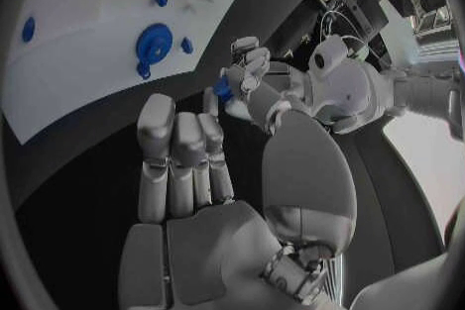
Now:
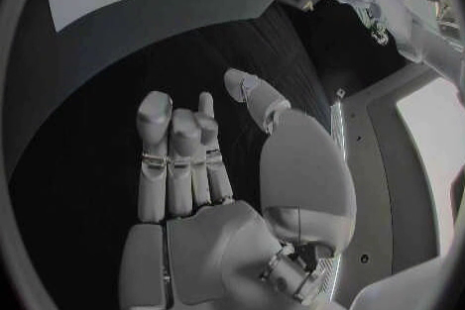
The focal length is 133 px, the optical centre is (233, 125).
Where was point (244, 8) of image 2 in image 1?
[216, 77]
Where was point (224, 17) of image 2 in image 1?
[195, 90]
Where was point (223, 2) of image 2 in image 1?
[190, 80]
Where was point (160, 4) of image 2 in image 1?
[114, 103]
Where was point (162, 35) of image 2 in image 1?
[125, 124]
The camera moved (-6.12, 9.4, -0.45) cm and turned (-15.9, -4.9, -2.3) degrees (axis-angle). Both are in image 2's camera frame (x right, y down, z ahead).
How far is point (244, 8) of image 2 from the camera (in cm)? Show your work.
In image 1: (216, 77)
Lens distortion: too large to triangulate
Depth ~ 48.2 cm
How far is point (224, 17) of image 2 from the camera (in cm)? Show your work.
In image 1: (195, 90)
Lens distortion: too large to triangulate
Depth ~ 44.1 cm
